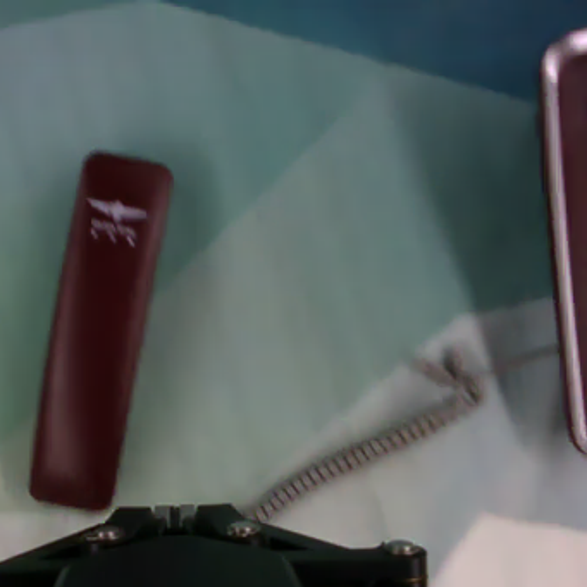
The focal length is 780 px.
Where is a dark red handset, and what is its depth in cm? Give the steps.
Location: (123, 200)
Edge pixels: (64, 505), (130, 159)
Size in pixels = sqrt((130 - 64)**2 + (505 - 159)**2) = 352 px
Real size ~ 18.7 cm
Distance from the camera = focal length * real size / size in pixels = 780 * 18.7 / 352 = 41.4 cm
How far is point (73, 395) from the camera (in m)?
0.409
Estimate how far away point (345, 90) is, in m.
0.423
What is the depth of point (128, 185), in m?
0.398
